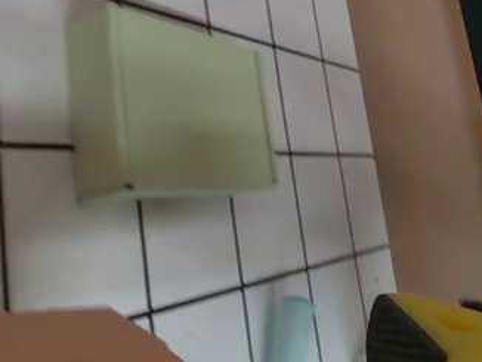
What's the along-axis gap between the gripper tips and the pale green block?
9.5 inches
